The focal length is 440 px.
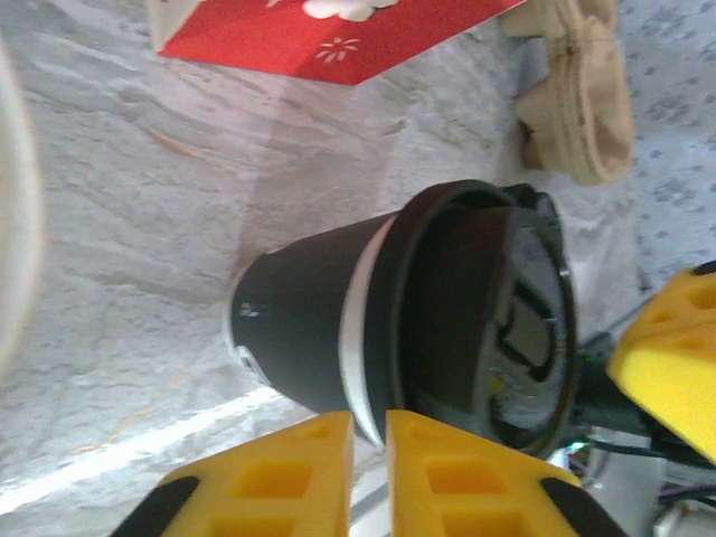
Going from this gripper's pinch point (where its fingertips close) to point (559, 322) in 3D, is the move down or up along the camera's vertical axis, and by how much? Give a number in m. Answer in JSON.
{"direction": "up", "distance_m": 0.019}

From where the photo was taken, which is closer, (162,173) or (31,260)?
(31,260)

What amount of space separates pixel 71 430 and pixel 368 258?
12.3 centimetres

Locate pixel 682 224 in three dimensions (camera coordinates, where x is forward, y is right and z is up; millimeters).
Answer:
(613, 451, 63)

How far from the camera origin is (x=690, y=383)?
0.108 m

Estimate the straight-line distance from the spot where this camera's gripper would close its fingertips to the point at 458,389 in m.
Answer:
0.021

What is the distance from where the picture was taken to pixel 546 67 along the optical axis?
41.1cm

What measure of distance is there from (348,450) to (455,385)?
0.031 meters

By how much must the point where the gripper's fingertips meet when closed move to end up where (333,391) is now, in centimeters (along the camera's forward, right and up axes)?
(2.6, -0.9, 0.2)

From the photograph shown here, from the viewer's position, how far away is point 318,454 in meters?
0.070

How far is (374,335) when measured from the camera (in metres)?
0.101

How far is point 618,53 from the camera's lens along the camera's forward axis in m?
0.354

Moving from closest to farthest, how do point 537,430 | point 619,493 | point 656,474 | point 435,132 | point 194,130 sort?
point 537,430 < point 194,130 < point 435,132 < point 619,493 < point 656,474

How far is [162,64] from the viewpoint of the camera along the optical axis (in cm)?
17.3

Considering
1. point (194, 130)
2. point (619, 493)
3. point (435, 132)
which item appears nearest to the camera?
point (194, 130)

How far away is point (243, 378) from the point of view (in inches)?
7.65

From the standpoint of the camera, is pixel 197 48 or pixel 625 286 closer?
pixel 197 48

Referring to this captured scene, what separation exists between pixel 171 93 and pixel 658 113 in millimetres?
679

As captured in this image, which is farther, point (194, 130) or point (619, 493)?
point (619, 493)

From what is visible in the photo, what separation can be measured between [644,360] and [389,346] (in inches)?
2.81

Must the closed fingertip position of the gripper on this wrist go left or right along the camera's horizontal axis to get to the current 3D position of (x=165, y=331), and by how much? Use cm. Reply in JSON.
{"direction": "left", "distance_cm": 7.9}

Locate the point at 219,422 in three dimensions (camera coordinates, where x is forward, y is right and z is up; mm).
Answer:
(187, -61, -65)

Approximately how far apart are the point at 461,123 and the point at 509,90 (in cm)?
8.4

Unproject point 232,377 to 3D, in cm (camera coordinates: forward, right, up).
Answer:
(19.1, -5.7, -4.7)

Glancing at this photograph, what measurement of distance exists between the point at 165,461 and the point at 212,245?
0.088 metres

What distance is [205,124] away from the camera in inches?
7.26

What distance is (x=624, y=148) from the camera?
37.5 cm
